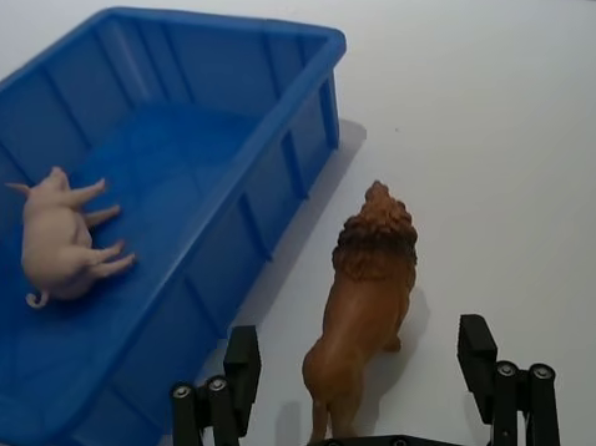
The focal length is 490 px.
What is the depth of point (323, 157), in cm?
30.6
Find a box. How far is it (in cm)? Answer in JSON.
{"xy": [227, 24], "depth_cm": 29.9}
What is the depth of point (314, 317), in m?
0.240
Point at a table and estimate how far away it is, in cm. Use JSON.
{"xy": [546, 135], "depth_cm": 31.3}
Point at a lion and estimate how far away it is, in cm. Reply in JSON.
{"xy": [364, 309], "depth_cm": 18.2}
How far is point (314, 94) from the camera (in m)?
0.253
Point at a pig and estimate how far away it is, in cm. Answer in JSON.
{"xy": [59, 241], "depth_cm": 24.2}
